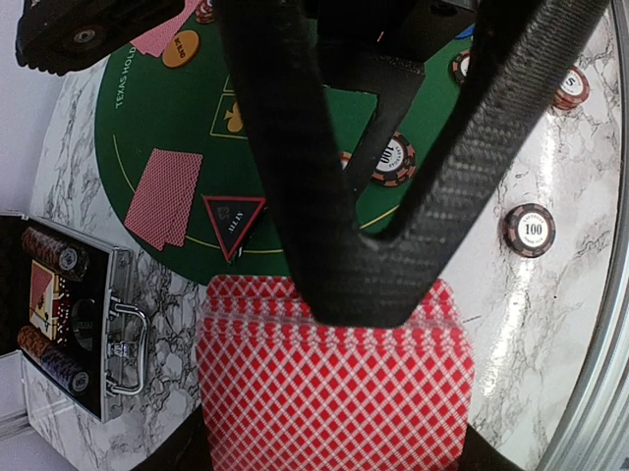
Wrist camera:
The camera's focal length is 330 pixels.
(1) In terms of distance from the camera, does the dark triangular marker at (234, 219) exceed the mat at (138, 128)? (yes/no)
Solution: no
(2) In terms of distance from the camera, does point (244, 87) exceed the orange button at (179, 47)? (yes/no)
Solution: no
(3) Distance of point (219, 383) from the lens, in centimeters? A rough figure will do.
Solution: 7 cm
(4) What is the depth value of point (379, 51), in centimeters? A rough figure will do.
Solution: 12 cm
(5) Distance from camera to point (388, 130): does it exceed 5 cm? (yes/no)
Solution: yes
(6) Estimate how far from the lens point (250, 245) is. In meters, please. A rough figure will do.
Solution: 0.27 m
